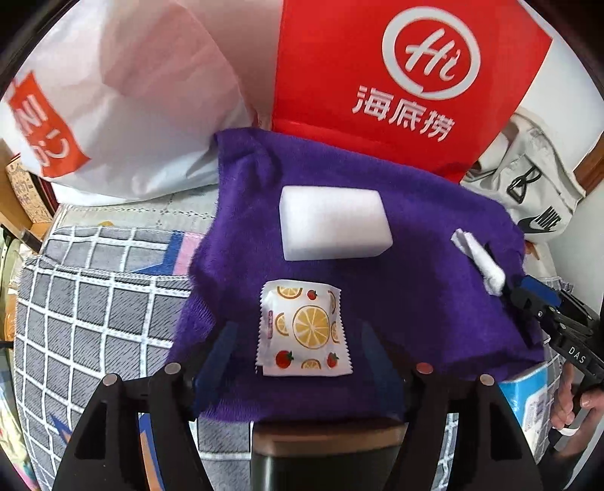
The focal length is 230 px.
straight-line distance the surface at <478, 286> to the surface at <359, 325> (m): 0.155
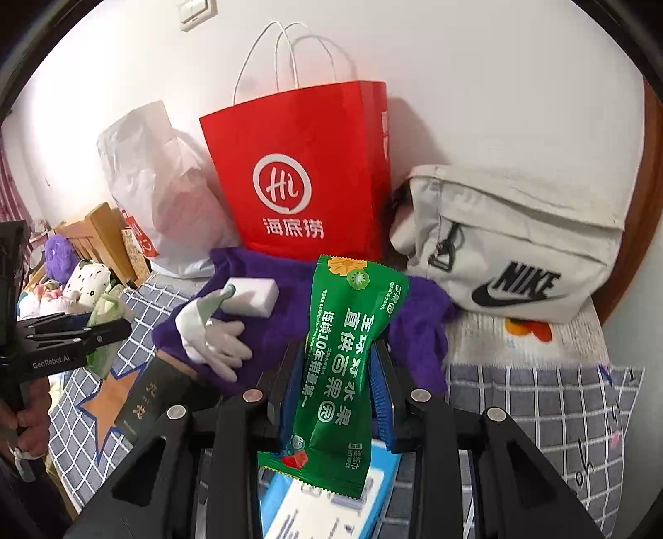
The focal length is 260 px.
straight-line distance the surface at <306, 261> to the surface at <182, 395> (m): 0.247
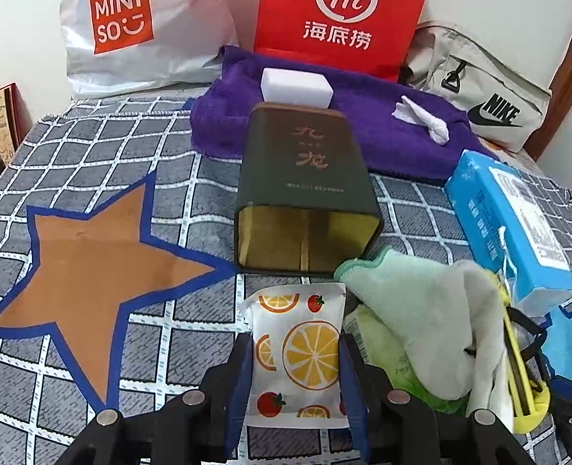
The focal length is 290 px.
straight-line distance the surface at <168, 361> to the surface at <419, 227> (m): 0.223
